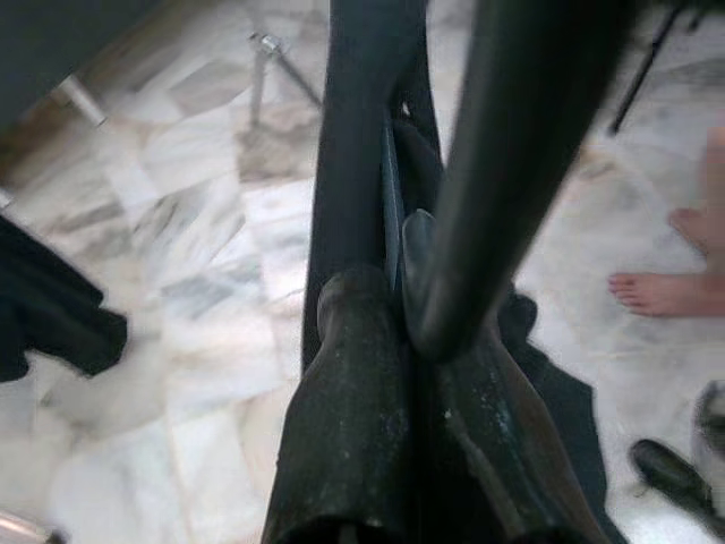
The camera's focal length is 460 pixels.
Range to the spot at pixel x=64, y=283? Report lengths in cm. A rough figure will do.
83 cm
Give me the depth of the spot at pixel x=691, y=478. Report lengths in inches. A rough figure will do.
27 in
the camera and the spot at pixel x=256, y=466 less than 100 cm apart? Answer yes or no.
Yes
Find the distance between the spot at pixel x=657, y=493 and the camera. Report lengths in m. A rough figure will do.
0.69 m
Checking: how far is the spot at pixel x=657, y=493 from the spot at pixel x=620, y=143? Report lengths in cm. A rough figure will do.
72 cm
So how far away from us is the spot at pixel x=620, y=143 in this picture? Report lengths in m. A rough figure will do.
1.03 m
